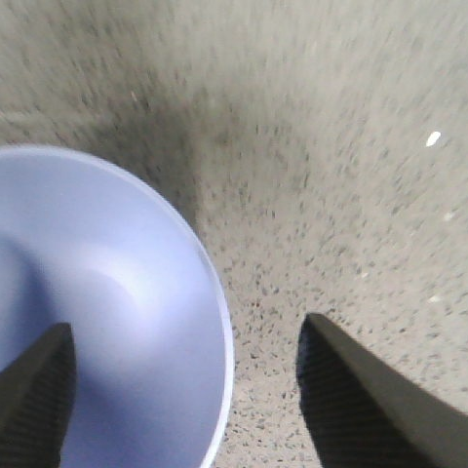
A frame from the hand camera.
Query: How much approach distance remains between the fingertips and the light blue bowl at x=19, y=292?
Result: 11.1 cm
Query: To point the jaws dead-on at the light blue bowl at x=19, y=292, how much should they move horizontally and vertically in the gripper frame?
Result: left 8.2 cm / down 4.4 cm
